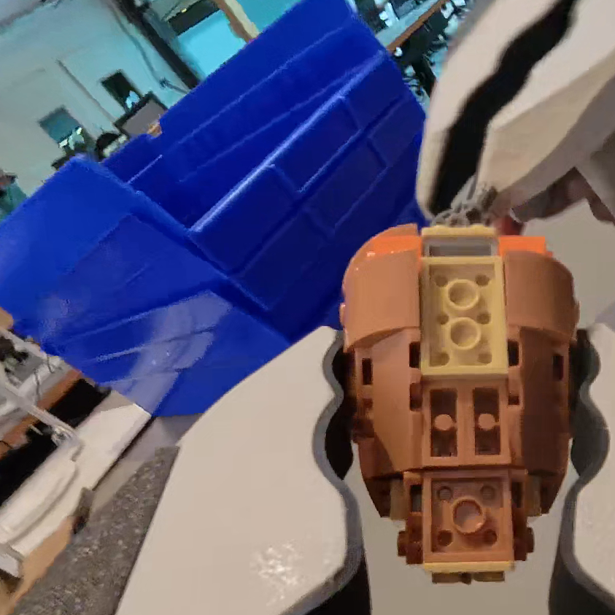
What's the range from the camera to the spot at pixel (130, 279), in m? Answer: It's about 0.367 meters away.
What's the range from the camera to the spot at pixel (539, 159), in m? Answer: It's about 0.138 meters away.
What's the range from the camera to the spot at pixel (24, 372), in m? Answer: It's about 2.193 meters away.
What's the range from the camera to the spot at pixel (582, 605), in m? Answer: It's about 0.060 meters away.
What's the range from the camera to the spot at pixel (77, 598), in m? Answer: It's about 0.075 meters away.
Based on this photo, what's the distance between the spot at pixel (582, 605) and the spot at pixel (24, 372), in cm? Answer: About 231.7 centimeters apart.
